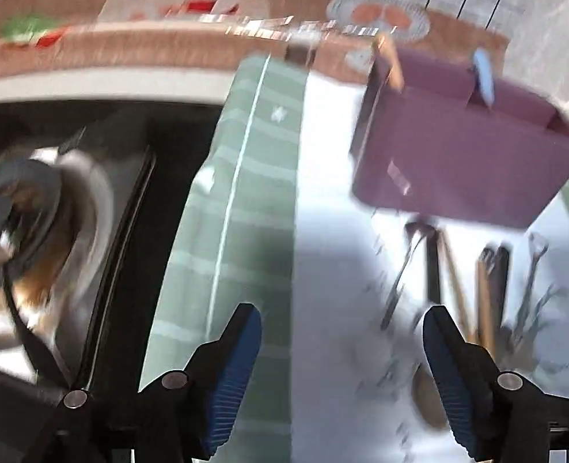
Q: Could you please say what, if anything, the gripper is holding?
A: The gripper does not appear to be holding anything, as its dark fingers are spread apart.
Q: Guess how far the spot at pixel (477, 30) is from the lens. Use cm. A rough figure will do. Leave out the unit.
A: 32
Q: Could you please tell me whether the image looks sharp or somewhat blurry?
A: Somewhat blurry
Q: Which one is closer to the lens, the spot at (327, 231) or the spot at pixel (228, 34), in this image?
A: spot at (327, 231)
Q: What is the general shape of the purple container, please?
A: Rectangular, like a box
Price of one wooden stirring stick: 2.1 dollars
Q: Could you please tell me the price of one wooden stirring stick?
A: One wooden stirring stick costs 2.1 dollars.
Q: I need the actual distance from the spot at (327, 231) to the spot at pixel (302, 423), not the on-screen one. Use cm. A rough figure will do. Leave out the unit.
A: 14
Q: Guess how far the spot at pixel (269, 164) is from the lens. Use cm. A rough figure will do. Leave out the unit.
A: 29
